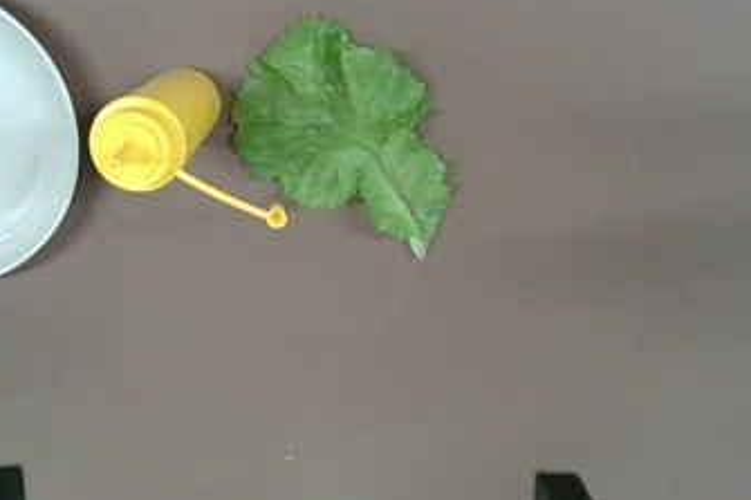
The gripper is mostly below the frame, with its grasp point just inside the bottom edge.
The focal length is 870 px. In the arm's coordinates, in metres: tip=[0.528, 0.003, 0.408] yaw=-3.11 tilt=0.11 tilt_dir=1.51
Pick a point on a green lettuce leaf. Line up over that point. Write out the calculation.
Green lettuce leaf: pixel (326, 110)
Going straight down, the gripper lands at: (326, 132)
Gap right in the image ≈ 0.000 m
Gap up in the image ≈ 0.014 m
Image right, in the arm's axes = (cos(yaw), sin(yaw)) = (cos(-3.11), sin(-3.11)) = (-1.000, -0.032)
Image up, in the arm's axes = (-sin(yaw), cos(yaw)) = (0.032, -1.000)
Move = gap right * image right + gap up * image up = 0.000 * (-1.000, -0.032) + 0.014 * (0.032, -1.000) = (0.000, -0.014) m
Goal = tip + move = (0.528, 0.003) + (0.000, -0.014) = (0.528, -0.011) m
Distance to move = sqrt(0.000^2 + (-0.014)^2) = 0.014 m
Lined up before moving (within 0.02 m)? 0.014 < 0.02, so yes
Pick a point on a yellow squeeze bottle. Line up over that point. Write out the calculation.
Yellow squeeze bottle: pixel (151, 128)
Going straight down, the gripper lands at: (326, 132)
Gap right in the image ≈ -0.080 m
Gap up in the image ≈ 0.027 m
Image right, in the arm's axes = (cos(yaw), sin(yaw)) = (cos(-3.11), sin(-3.11)) = (-1.000, -0.032)
Image up, in the arm's axes = (-sin(yaw), cos(yaw)) = (0.032, -1.000)
Move = gap right * image right + gap up * image up = -0.080 * (-1.000, -0.032) + 0.027 * (0.032, -1.000) = (0.081, -0.024) m
Goal = tip + move = (0.528, 0.003) + (0.081, -0.024) = (0.609, -0.021) m
Distance to move = sqrt(0.081^2 + (-0.024)^2) = 0.084 m
Lined up before moving (within 0.02 m)? 0.084 >= 0.02, so no
